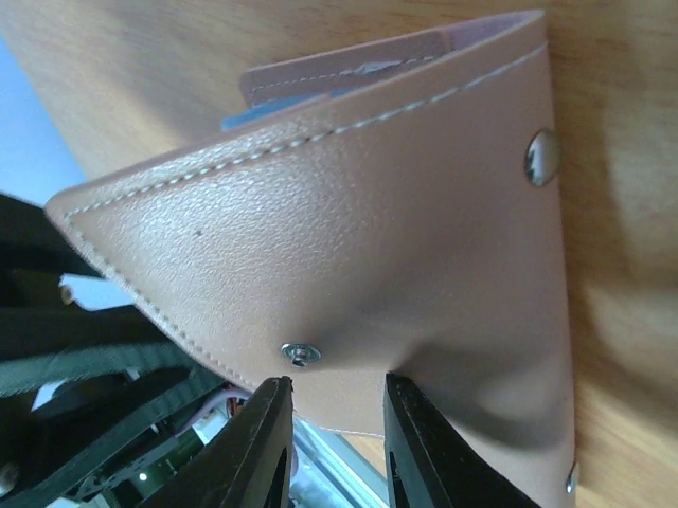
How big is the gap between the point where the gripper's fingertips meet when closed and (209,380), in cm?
3.9

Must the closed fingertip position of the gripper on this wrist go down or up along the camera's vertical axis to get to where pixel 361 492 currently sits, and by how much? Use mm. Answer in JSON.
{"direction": "down", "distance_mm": 132}

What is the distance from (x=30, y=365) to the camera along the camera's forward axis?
85 mm

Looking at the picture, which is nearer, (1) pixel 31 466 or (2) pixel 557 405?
(2) pixel 557 405

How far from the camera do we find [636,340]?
0.210ft

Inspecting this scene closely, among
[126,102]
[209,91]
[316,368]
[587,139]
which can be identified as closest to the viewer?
[587,139]

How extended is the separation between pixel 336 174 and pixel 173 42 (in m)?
0.099

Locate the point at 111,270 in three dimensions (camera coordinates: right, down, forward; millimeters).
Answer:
(-45, 4, 83)

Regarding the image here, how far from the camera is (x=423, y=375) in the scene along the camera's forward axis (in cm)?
8.7

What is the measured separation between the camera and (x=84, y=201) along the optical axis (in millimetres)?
73

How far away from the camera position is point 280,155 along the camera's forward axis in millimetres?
61

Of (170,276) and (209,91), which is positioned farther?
(209,91)

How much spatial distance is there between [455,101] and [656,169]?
0.084 ft

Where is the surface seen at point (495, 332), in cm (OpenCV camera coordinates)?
(2.8, 1.4, 7.3)

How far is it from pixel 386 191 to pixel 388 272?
0.64 inches

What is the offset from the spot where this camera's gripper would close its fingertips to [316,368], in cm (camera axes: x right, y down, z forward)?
(-0.5, -0.6, 0.4)

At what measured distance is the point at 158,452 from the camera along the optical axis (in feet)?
1.108

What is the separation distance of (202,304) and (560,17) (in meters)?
0.077

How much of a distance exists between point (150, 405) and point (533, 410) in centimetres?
9.3

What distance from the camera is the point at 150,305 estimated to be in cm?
9.0

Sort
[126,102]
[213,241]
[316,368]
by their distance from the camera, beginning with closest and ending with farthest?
[213,241], [316,368], [126,102]

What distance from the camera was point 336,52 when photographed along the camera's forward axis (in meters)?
0.075

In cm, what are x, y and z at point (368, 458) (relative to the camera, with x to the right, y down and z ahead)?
(1.7, 11.2, 22.4)

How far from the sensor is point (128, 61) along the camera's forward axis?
0.544ft

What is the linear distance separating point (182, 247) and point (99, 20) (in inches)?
5.68

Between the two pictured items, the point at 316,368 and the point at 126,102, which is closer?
the point at 316,368

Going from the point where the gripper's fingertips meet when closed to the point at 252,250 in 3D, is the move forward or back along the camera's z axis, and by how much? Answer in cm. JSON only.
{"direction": "back", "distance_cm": 2.2}
